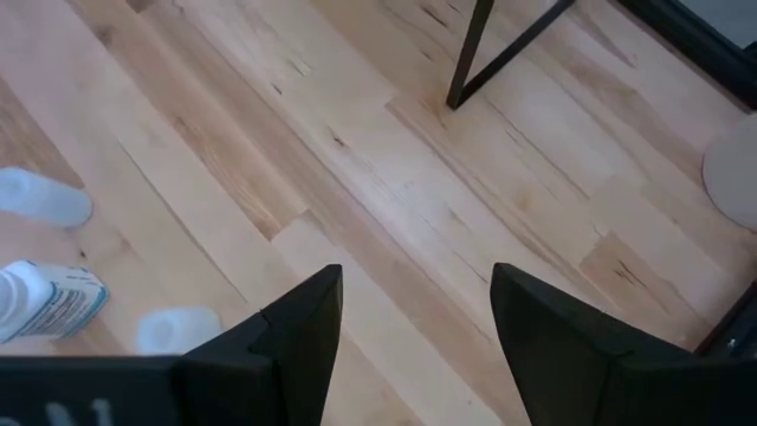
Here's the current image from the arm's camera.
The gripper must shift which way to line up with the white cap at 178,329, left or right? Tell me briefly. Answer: The white cap at 178,329? left.
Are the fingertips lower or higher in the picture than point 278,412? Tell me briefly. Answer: In the picture, the fingertips appear higher than point 278,412.
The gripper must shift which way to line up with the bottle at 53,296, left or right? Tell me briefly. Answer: The bottle at 53,296? left.
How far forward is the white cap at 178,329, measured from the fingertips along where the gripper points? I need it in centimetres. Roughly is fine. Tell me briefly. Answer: 11 centimeters in the pointing direction.
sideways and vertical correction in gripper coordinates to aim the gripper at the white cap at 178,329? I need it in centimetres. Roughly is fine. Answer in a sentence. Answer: Move 15 centimeters to the left and 10 centimeters down.
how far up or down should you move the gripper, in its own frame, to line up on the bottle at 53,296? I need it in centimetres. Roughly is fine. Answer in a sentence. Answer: The up/down offset of the bottle at 53,296 from the tool axis, in the gripper's frame, is 9 centimeters down.
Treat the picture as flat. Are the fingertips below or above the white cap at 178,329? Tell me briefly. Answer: In the picture, the fingertips are above the white cap at 178,329.
